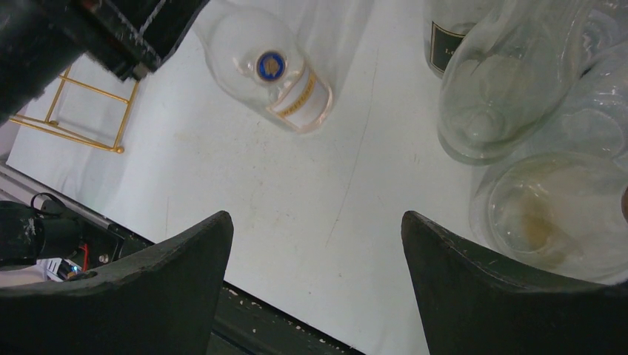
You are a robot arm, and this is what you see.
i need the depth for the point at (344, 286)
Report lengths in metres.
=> 0.378 metres
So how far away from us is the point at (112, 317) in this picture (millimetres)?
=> 65 millimetres
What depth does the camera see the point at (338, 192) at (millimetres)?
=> 396 millimetres
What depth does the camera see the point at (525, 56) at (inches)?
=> 6.9 inches
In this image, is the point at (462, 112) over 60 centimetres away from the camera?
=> no
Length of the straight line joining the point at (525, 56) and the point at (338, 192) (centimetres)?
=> 25.3 centimetres
